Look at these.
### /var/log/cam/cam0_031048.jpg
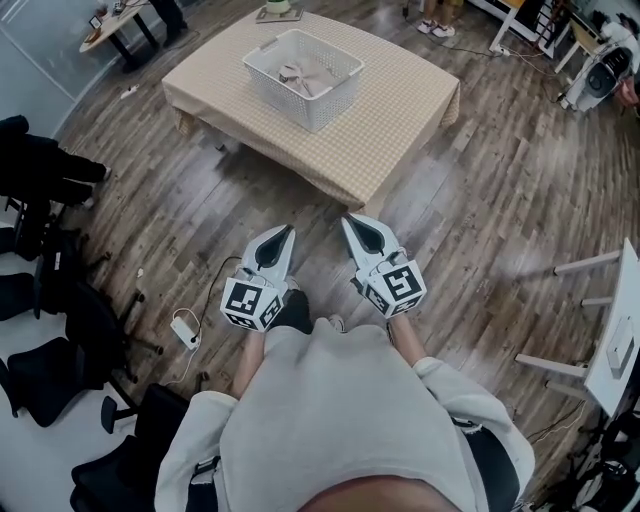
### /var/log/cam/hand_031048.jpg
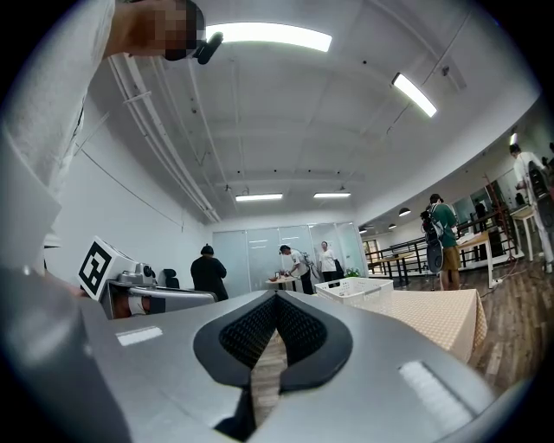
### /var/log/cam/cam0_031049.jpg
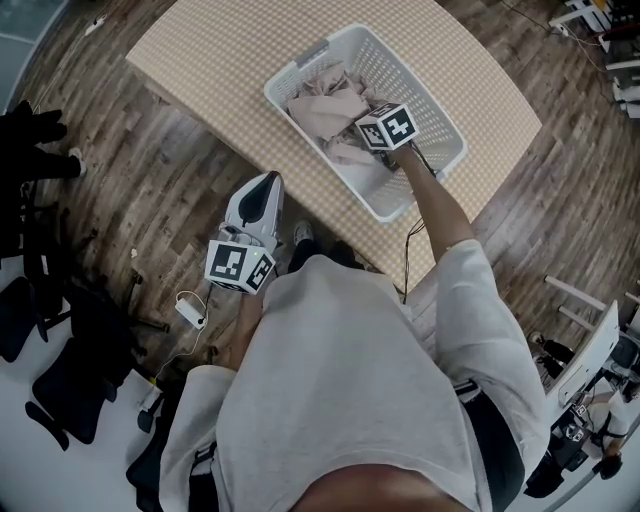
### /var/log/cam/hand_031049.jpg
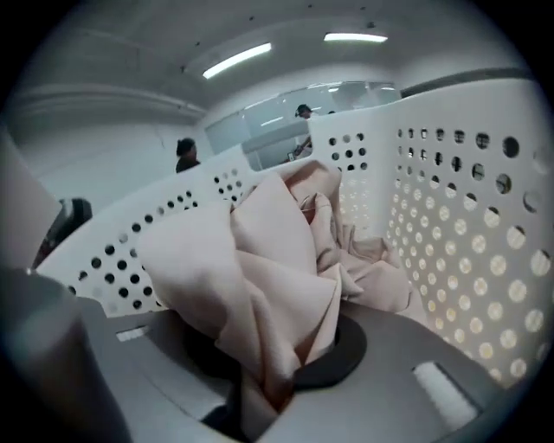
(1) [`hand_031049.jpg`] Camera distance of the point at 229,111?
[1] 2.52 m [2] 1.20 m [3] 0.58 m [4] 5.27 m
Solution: [1]
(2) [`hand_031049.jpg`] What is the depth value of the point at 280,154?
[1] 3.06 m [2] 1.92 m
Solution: [1]
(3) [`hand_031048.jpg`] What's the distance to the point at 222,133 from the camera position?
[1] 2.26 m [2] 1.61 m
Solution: [1]
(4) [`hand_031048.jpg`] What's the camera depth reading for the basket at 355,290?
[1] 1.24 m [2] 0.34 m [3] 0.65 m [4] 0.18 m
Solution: [3]
